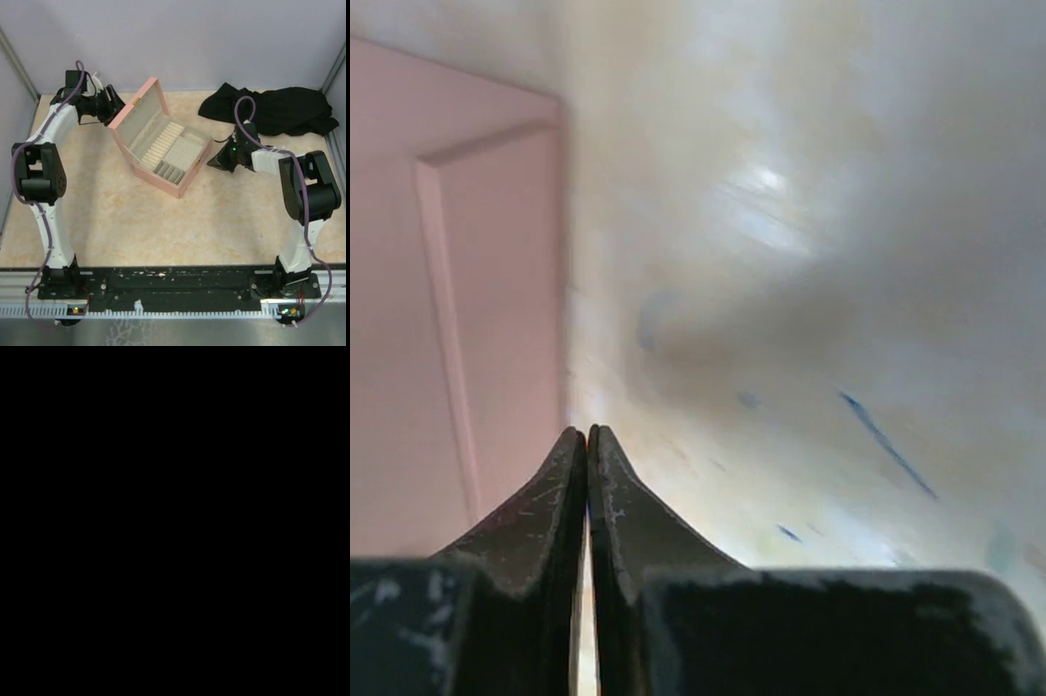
Input: For this image, is the plain pink side wall seen at (x=353, y=321) less than 20 centimetres away from the camera? Write 1 for yes and 0 for no.
Output: 1
Input: Could you estimate how far point (x=765, y=238) is from the camera? Round it. Spell it out.
Output: Eleven centimetres
Input: Point (x=567, y=79) — depth? Round it. Spell it out.
Output: Twelve centimetres
Input: Depth estimate for point (x=491, y=232), please. Round it. Spell it out.
Output: Twelve centimetres
